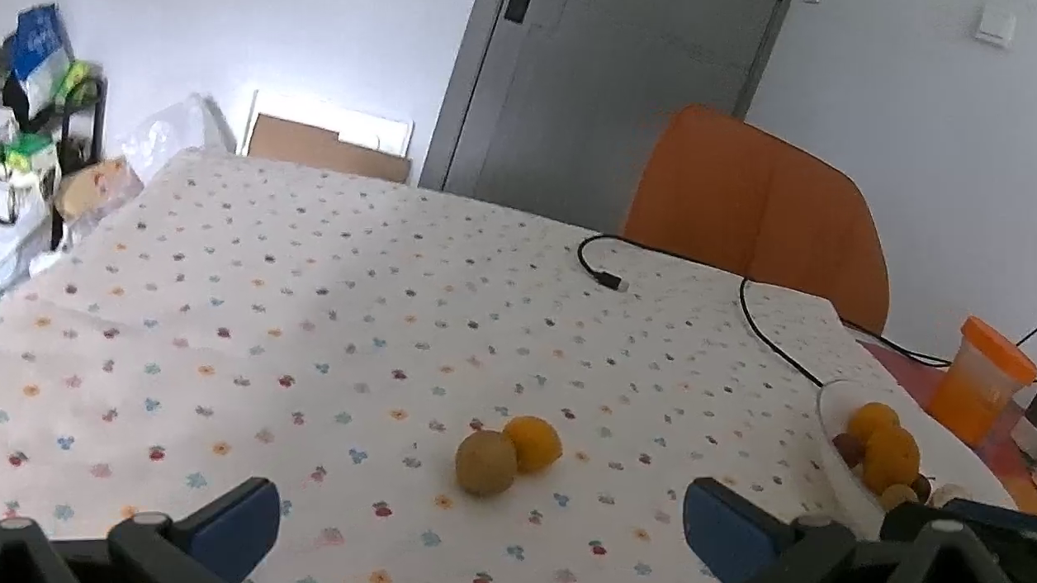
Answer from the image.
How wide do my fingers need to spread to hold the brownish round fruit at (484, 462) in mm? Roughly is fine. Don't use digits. Twenty-four millimetres
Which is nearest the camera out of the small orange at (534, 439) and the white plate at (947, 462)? The small orange
